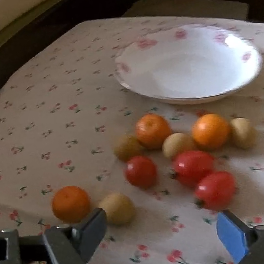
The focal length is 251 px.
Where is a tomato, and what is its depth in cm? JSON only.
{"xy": [214, 190], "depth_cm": 19.1}
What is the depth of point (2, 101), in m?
0.329
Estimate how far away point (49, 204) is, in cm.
22.2
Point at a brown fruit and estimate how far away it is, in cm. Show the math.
Position in the image: (117, 208)
Endpoints: (110, 194), (127, 224)
Apparent span = √((127 - 110)² + (224 - 194)²) = 34 px
Physical span ≈ 2.8 cm
Distance from the camera = focal length · physical span / apparent span = 251 · 2.8 / 34 = 20.7 cm
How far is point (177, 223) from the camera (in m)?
0.201
